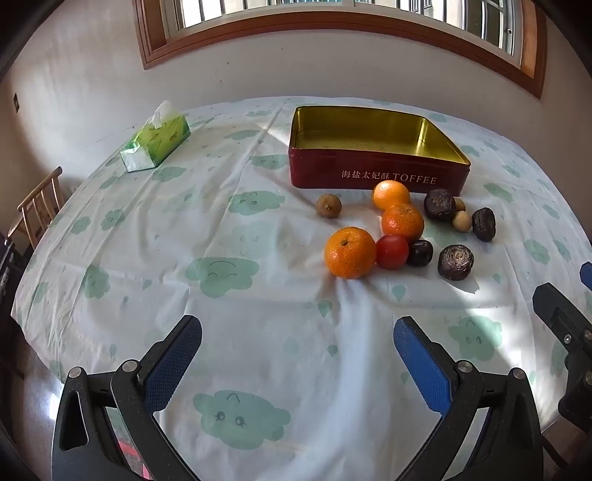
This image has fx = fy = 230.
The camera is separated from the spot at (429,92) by 20 inches.
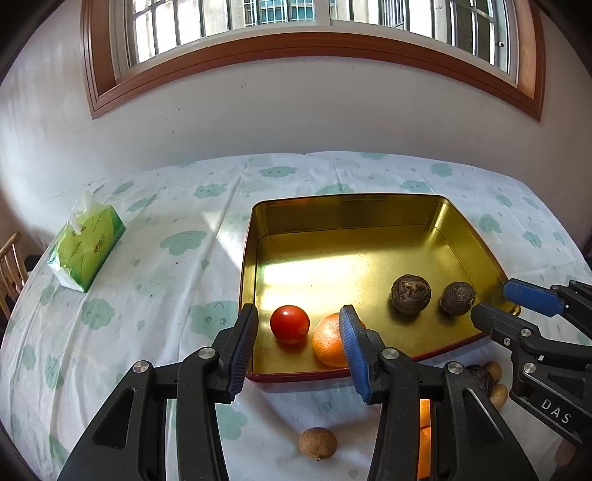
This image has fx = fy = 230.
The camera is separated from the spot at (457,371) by 2 inches.
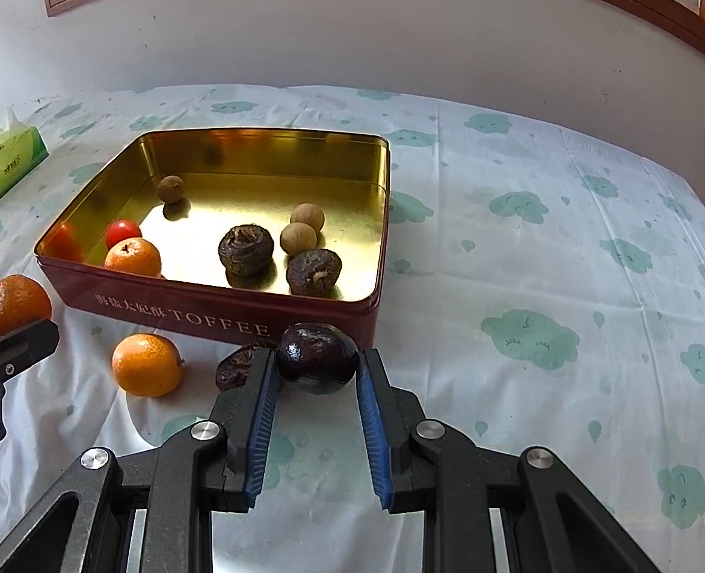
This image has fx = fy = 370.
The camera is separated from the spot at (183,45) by 23 inches.
